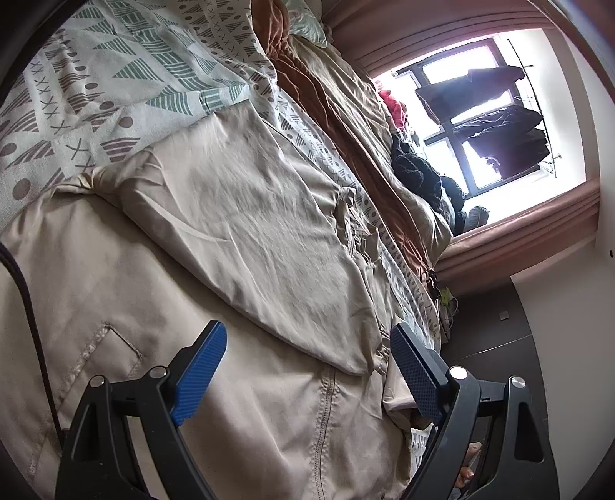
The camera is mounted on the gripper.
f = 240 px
Prompt: I'd like to know the distance between the beige jacket at pixel (231, 239) and the welt pocket at pixel (115, 342). Tell me briefly.
Response: About 144 mm, straight-line.

Prompt: Please compare the beige jacket at pixel (231, 239) and the welt pocket at pixel (115, 342) and say which is nearer to the camera. Answer in a sentence.
Response: That would be the welt pocket.

Prompt: Which one is more distant from the lens: the spot at pixel (140, 159) or the spot at pixel (370, 169)? Answer in a sentence.
Response: The spot at pixel (370, 169) is the more distant one.

Prompt: Which is farther out, the spot at pixel (426, 239) or the spot at pixel (321, 382)? Tell me briefly.
Response: Farther: the spot at pixel (426, 239)

Prompt: Depth to the spot at pixel (388, 141), please. Tell me briefly.
Response: Maybe 1052 mm.

Prompt: Estimate the camera's range to the spot at pixel (268, 336). Tell me briefly.
Response: 218 mm from the camera.

Prompt: Let me know the depth of the spot at pixel (165, 219). Tell me briefly.
Response: 149 mm, roughly.

